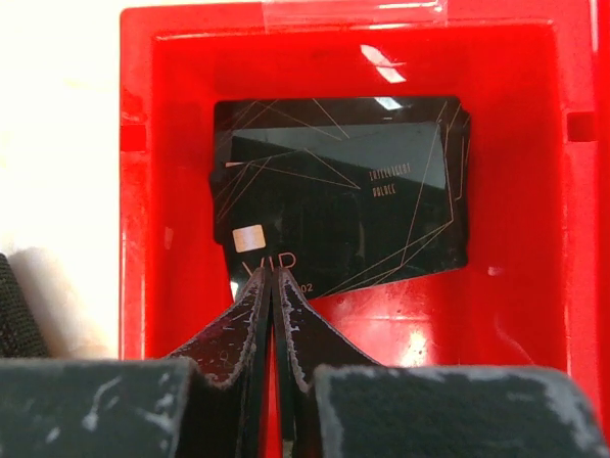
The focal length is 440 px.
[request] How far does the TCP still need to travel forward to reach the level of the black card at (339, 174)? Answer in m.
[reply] 0.031 metres or so.
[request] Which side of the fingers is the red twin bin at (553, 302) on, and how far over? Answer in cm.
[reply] 7.3 centimetres right, more or less.
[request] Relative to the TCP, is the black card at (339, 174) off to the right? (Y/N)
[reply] Y.
